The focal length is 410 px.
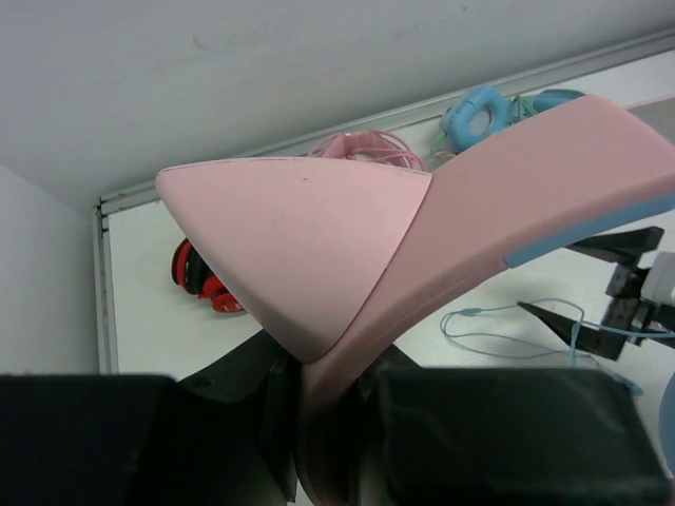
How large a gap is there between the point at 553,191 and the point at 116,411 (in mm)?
62

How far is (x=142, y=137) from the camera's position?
0.68 metres

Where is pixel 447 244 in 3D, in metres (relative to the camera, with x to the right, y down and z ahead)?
(0.017, -0.002, 0.066)

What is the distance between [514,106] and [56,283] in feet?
2.68

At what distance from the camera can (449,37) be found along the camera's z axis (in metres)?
0.66

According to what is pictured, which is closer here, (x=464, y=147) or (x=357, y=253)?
(x=357, y=253)

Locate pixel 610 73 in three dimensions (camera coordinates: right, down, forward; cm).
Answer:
(47.3, -32.4, 71.3)

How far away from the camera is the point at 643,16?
720mm

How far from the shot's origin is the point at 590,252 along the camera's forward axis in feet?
1.48

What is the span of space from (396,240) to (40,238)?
801 millimetres

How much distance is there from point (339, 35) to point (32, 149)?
0.51 metres

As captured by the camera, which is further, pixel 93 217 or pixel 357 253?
pixel 93 217

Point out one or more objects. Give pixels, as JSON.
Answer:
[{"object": "headband", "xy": [527, 200]}, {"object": "small ear", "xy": [294, 237]}]

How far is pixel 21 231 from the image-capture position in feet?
2.13

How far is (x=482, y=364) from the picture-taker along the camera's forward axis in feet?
1.85

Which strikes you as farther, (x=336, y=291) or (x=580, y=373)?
(x=336, y=291)

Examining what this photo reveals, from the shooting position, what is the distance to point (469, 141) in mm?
614

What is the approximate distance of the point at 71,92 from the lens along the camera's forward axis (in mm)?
573
